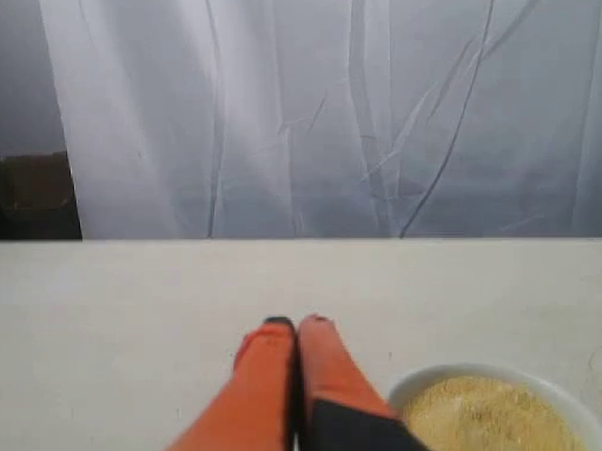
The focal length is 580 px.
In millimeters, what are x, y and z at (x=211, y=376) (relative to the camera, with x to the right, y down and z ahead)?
(-74, 123, 481)

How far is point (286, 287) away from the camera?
60.8 cm

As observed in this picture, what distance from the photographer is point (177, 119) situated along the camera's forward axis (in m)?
0.79

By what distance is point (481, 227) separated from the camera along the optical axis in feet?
2.71

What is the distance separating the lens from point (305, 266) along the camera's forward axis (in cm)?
65.0

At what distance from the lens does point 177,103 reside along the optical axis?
30.70 inches

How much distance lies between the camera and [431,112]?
0.77 meters

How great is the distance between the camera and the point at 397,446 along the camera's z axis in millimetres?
74

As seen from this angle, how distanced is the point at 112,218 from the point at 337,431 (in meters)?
0.82

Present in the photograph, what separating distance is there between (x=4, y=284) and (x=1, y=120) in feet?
1.32

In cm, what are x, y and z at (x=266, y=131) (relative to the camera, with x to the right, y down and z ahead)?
(-4.7, -13.0, 79.1)

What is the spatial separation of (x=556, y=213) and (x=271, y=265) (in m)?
0.42

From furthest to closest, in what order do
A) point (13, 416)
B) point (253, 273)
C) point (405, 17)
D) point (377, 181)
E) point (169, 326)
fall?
1. point (377, 181)
2. point (405, 17)
3. point (253, 273)
4. point (169, 326)
5. point (13, 416)

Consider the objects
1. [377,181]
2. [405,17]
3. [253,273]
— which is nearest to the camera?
[253,273]

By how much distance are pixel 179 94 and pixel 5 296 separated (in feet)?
1.09

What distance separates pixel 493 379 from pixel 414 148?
450 mm

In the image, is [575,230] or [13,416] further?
[575,230]

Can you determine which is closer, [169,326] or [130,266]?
[169,326]

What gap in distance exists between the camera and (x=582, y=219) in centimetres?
80.8

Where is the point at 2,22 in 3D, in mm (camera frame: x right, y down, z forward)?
(-440, -300, 849)

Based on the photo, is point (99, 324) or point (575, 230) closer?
point (99, 324)

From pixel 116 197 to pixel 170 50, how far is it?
22.6cm

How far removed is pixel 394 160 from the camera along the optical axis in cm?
80.0
